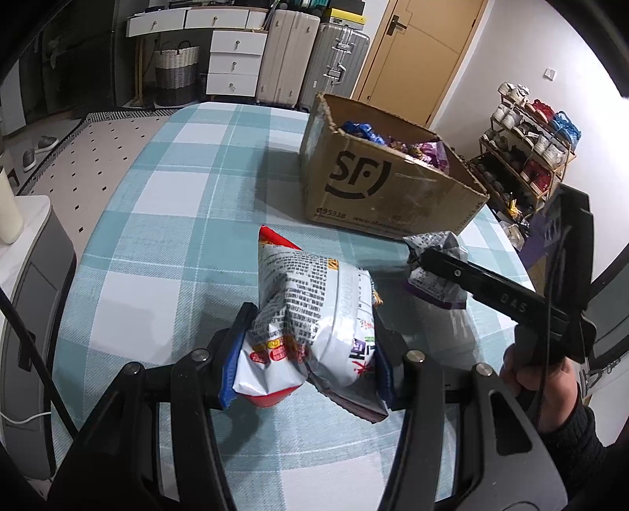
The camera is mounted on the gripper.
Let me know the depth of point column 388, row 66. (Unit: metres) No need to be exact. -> approx. 1.82 m
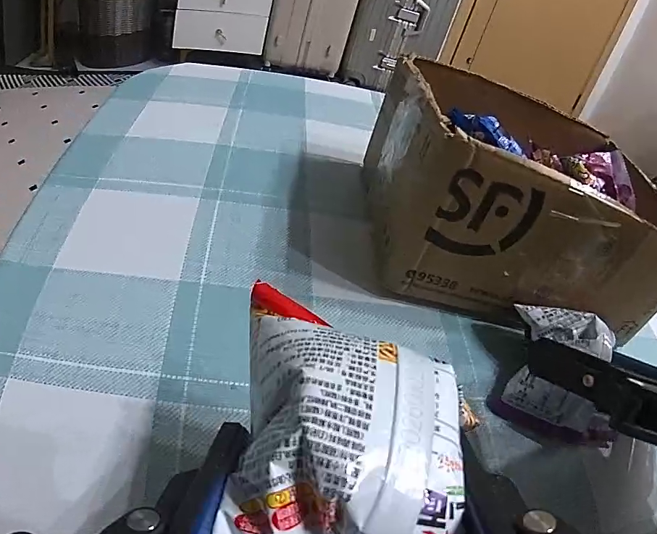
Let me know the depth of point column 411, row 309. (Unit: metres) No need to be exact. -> approx. 0.30 m
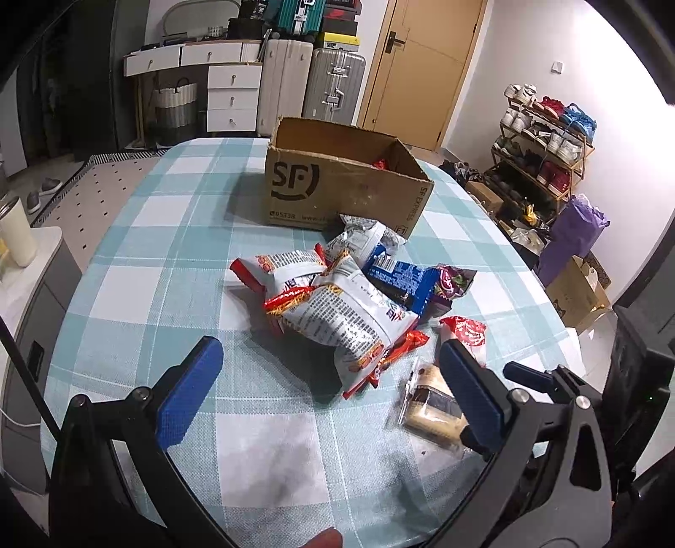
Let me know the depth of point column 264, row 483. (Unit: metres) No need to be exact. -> approx. 0.16 m
